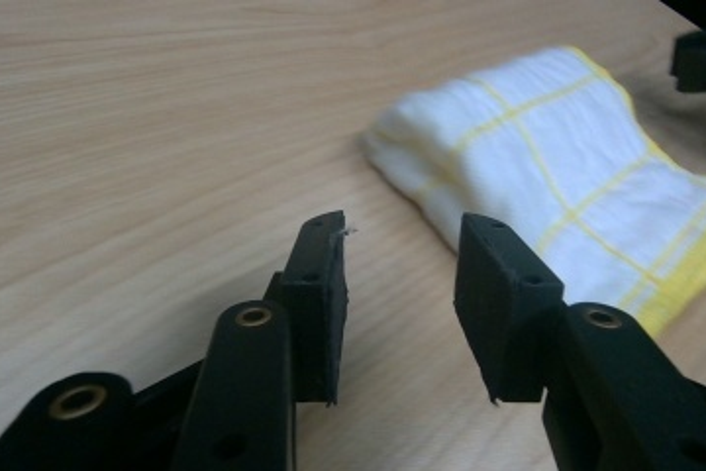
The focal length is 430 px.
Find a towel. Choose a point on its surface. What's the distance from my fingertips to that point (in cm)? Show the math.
Where the fingertips would meet: pixel (399, 264), depth ≈ 11.4 cm
Towel: pixel (520, 146), depth ≈ 16.1 cm
Forward = object depth - fingertip depth = 16.1 - 11.4 = 4.7 cm
Right of the fingertips ≈ 5.0 cm
Down from the fingertips ≈ -4.1 cm
Distance = sqrt(forward^2 + right^2 + down^2) = sqrt(4.7^2 + 5.0^2 + (-4.1)^2) = 8.0 cm
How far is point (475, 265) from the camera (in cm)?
8.9
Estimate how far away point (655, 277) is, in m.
0.156
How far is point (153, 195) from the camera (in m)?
0.143
